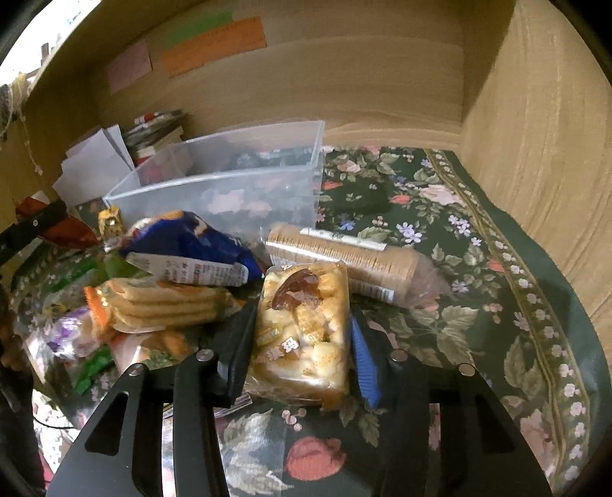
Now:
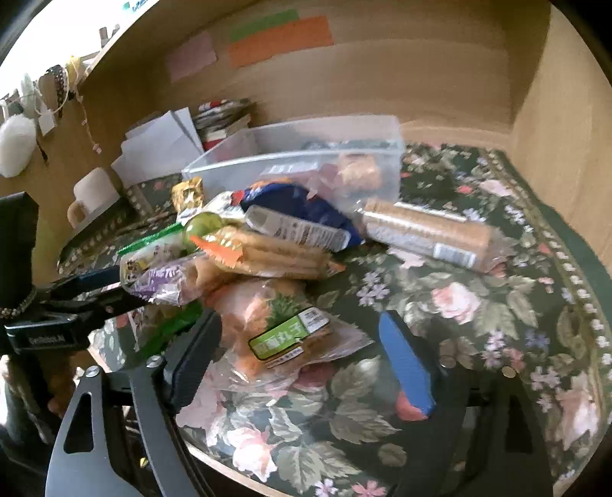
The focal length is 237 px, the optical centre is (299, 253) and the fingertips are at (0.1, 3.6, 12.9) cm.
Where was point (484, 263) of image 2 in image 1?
[408, 298]
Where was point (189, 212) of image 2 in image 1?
[113, 241]
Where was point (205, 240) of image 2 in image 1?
[93, 294]
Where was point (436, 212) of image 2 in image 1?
[349, 239]
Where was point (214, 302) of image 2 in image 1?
[114, 349]
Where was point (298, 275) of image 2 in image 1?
[186, 322]
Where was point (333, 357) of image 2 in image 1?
[221, 411]
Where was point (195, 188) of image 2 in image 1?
[114, 217]
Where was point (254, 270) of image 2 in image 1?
[132, 327]
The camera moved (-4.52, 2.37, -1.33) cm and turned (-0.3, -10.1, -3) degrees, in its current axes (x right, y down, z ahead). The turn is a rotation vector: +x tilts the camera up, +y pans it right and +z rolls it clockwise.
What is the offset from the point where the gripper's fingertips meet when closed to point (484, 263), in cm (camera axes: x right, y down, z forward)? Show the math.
Match in image 1: (408, 298)
Lens distortion: significant, but it mostly cancels in the depth
With the camera's turn undone = (408, 298) rotated by (0.3, 10.1, 3) degrees = (461, 309)
Shift in y = 309 - 263 = 46 px
Pixels from centre = 309 - 253 = 56 px
Depth = (focal length * move down - pixels from centre * move ahead) / shift = (237 * 2.37 - 56 * (-1.33)) / 46 = (561.69 - (-74.48)) / 46 = 636.17 / 46 = 13.8 cm
Right of the camera ≈ 13.9 cm
Down from the camera ≈ 0.7 cm
Offset = (right, down, depth) - fingertips = (13.9, 0.7, 13.8) - (0.1, 3.6, 12.9) = (13.8, -2.9, 0.9) cm
Between the fingers? no
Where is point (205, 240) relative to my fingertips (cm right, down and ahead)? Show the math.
Match in image 1: (93, 294)
Lens distortion: too large to triangulate
Depth by eye ≈ 12.4 cm
Right of the camera ≈ -5.2 cm
Down from the camera ≈ -0.7 cm
Offset = (right, down, depth) - fingertips = (-5.2, -0.7, 12.4) - (0.1, 3.6, 12.9) = (-5.3, -4.3, -0.5) cm
Between the fingers? no
